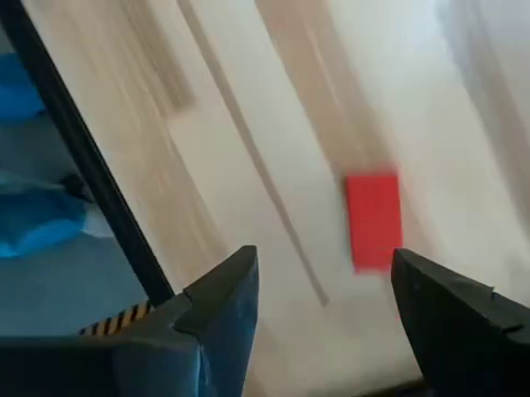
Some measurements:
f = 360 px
Distance from the fingertips to the red block at pixel (x=371, y=188): 11.8 cm.
